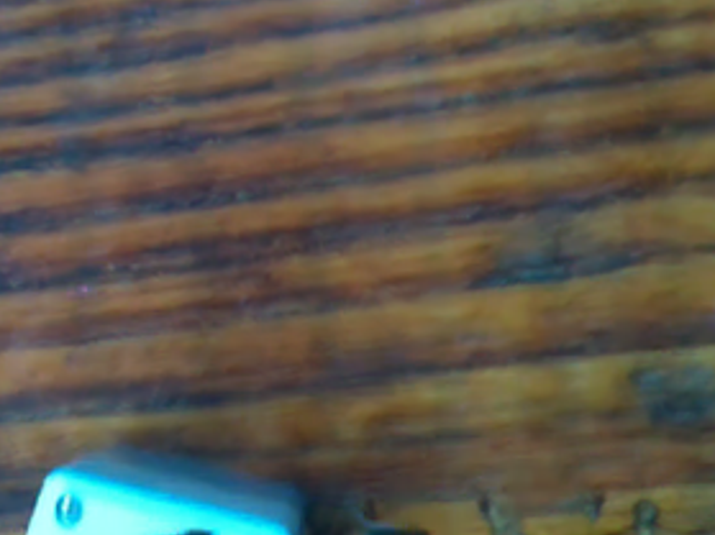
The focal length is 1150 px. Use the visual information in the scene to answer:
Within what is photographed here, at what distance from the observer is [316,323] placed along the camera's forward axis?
0.40m

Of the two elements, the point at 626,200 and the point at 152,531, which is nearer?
the point at 152,531

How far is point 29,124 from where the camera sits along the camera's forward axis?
1.312 feet

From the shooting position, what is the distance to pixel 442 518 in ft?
1.29

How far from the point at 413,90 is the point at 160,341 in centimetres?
12.3

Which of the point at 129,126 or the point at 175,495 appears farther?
the point at 129,126

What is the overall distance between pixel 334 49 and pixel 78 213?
0.347 ft

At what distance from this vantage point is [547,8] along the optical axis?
0.40 meters

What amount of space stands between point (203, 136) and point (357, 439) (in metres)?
0.12

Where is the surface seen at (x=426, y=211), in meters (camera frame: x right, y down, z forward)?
(0.024, -0.019, 0.397)

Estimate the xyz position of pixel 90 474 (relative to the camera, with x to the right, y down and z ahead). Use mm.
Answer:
(-76, 59, 327)

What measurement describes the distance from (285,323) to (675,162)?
0.14 meters

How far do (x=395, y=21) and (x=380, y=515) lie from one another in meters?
0.17

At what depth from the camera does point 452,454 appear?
1.290 feet

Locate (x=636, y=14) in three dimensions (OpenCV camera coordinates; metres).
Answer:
(0.095, -0.087, 0.398)

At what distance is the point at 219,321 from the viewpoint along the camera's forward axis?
1.299 ft

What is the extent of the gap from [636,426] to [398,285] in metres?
0.09

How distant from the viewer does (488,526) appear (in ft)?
1.28

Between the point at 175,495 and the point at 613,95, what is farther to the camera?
the point at 613,95

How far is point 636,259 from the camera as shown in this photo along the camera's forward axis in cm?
39.5

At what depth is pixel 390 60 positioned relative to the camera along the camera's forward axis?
39.9cm
